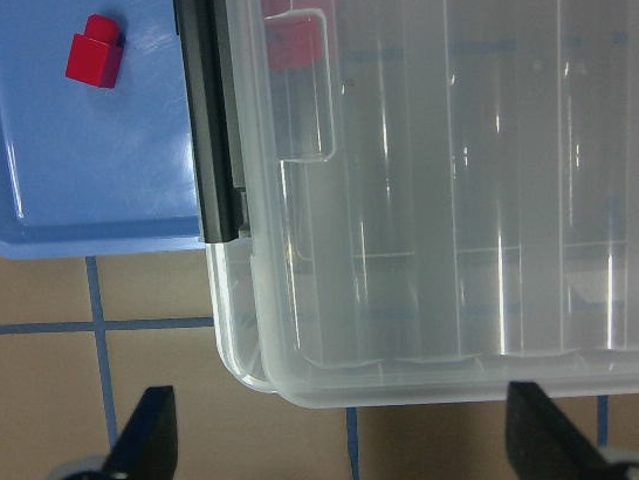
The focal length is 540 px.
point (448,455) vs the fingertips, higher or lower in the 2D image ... lower
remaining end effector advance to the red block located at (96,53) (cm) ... 31
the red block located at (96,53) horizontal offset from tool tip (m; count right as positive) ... -0.18
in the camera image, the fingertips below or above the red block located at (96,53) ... below
